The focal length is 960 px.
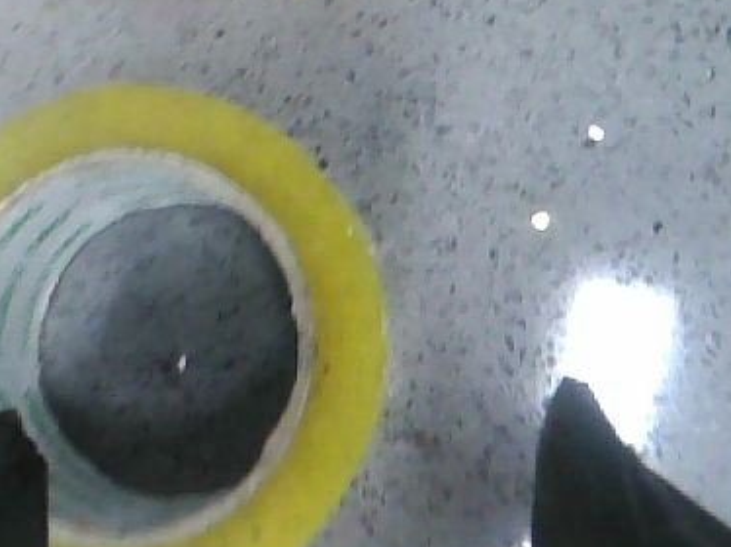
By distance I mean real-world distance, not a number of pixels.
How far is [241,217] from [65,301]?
52 millimetres

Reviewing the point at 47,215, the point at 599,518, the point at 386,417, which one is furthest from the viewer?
the point at 386,417

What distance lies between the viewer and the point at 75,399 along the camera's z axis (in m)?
0.248

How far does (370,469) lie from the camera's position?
240 millimetres

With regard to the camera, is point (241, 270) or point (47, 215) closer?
point (47, 215)

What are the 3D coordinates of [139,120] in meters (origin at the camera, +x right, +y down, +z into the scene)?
(-0.049, -0.033, 0.205)

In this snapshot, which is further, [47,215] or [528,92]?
[528,92]

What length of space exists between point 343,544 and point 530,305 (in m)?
0.075

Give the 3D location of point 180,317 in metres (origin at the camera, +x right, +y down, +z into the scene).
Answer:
(-0.048, 0.012, 0.248)

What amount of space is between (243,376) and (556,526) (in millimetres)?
147

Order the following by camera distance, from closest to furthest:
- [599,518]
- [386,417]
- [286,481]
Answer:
1. [599,518]
2. [286,481]
3. [386,417]

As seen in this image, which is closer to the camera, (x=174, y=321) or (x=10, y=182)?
(x=10, y=182)

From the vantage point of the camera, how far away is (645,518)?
0.300 feet

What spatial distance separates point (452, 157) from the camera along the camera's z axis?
0.246 m

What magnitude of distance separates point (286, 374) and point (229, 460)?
2.6cm

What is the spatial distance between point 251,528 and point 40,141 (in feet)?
0.310

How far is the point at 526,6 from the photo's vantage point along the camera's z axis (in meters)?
0.248

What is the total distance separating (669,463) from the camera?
234 millimetres

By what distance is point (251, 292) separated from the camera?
0.247 m

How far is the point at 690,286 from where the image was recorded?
238 mm

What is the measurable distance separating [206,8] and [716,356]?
15.7 cm

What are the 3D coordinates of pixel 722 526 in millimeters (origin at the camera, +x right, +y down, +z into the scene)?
(32, 23, 89)

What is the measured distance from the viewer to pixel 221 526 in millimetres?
194
